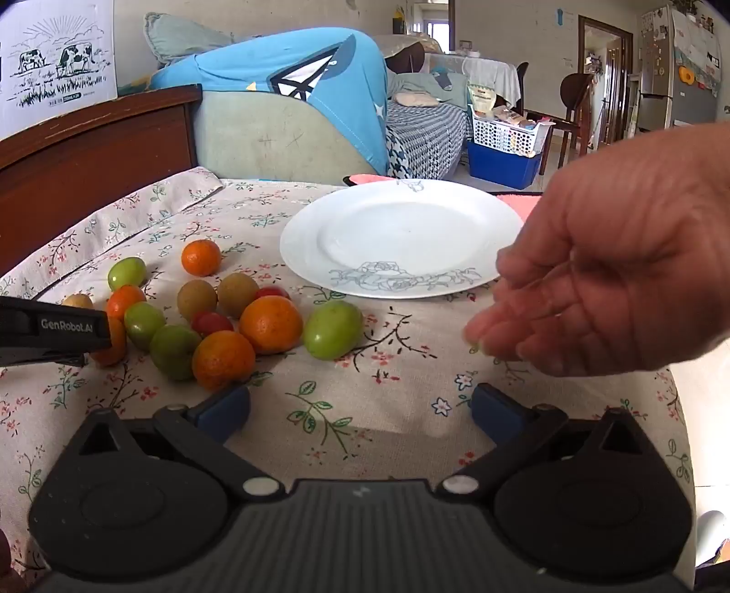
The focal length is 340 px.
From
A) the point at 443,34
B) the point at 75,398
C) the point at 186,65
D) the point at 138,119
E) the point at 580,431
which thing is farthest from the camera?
the point at 443,34

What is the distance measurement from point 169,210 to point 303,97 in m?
0.235

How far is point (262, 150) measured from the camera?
1.506 feet

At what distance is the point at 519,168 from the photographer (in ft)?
4.884

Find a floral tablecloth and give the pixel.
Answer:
(365, 411)

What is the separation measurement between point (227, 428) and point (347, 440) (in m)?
0.055

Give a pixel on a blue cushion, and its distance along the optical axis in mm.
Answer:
[292,78], 380 mm

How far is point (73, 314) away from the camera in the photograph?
112 millimetres

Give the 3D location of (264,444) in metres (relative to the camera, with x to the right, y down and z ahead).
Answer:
(-0.041, 0.059, 0.133)

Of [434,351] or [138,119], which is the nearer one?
[434,351]

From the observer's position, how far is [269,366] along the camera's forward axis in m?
0.169

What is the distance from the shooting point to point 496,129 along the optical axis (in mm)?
1443

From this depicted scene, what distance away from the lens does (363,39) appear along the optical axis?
34.3cm

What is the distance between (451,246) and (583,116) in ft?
7.766

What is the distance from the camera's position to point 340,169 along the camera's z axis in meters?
0.443

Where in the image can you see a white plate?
[397, 237]

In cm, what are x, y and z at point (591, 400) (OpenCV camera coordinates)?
(12.4, 5.0, 14.6)

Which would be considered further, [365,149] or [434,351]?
[365,149]

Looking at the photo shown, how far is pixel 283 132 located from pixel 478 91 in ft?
4.780

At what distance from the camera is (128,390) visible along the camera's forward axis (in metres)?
0.153
